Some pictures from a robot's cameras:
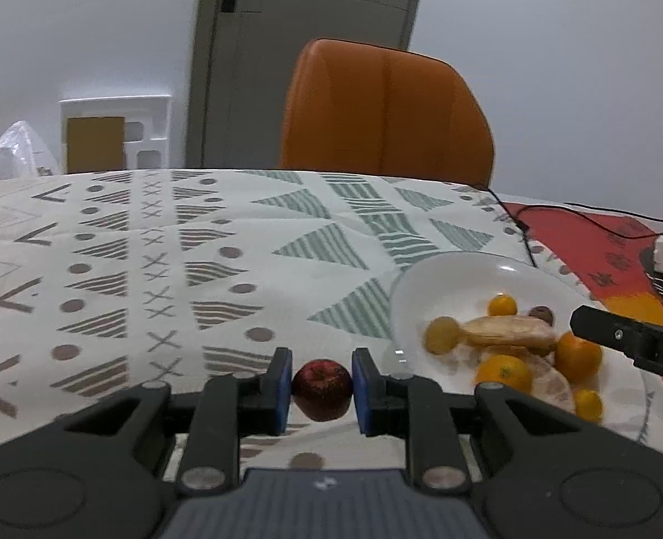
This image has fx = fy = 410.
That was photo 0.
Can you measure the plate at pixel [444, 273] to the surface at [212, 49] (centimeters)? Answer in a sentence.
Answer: A straight line from the plate at pixel [444, 273] to the surface at [212, 49] would be 143.5 cm long.
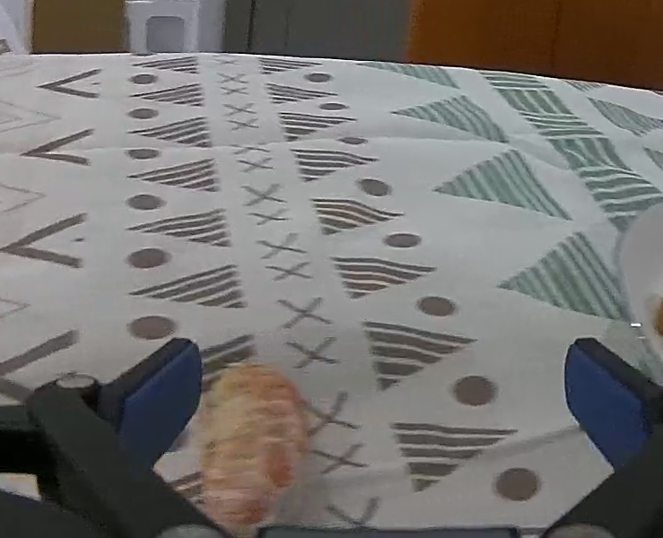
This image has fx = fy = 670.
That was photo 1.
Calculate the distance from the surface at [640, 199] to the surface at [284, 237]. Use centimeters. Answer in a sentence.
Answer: Measured point to point, the surface at [640, 199] and the surface at [284, 237] are 23.4 cm apart.
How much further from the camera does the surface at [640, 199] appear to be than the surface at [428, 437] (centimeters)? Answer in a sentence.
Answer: The surface at [640, 199] is farther from the camera than the surface at [428, 437] by 14.5 cm.
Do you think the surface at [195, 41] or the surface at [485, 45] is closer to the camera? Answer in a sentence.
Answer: Of the two, the surface at [195, 41] and the surface at [485, 45], the one nearest the camera is the surface at [485, 45].
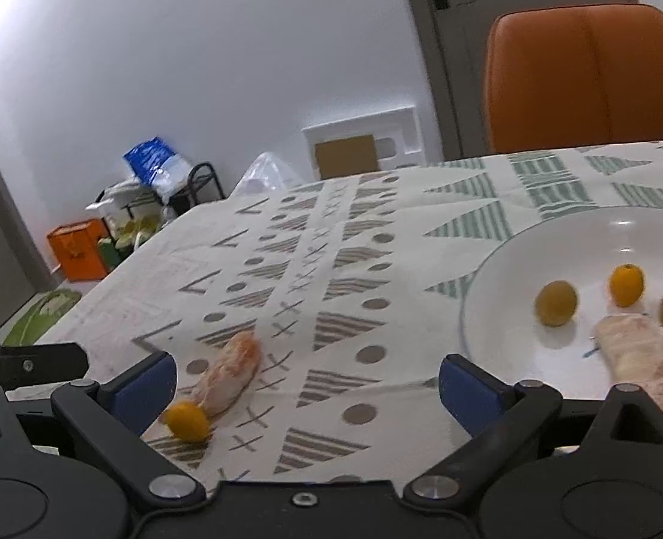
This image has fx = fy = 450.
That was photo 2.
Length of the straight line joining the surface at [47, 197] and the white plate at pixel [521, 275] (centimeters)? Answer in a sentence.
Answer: The distance separating the surface at [47, 197] and the white plate at pixel [521, 275] is roughly 277.6 cm.
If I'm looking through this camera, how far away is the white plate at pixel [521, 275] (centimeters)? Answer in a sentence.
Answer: The white plate at pixel [521, 275] is at a depth of 25.5 cm.
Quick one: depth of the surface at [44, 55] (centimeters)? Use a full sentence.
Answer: The distance between the camera and the surface at [44, 55] comes out to 180.3 cm.
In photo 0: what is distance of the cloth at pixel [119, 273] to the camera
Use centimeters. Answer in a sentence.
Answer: The camera is separated from the cloth at pixel [119, 273] by 27.9 cm.
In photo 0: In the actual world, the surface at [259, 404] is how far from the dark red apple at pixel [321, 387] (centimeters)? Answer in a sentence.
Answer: The real-world distance between the surface at [259, 404] and the dark red apple at pixel [321, 387] is approximately 3.4 cm.
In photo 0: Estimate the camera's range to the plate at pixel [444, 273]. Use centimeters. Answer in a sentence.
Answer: In camera coordinates, the plate at pixel [444, 273] has a depth of 30.7 cm.
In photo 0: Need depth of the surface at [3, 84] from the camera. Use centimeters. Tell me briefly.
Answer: The depth of the surface at [3, 84] is 110.0 cm.
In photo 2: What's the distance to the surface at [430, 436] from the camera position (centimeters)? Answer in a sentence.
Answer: The distance between the lens and the surface at [430, 436] is 20.8 cm.
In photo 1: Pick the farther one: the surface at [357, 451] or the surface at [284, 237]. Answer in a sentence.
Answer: As for the surface at [357, 451] and the surface at [284, 237], the farther away is the surface at [284, 237].
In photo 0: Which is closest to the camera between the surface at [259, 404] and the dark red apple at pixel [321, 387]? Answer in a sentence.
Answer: Out of the surface at [259, 404] and the dark red apple at pixel [321, 387], closest to the camera is the surface at [259, 404].
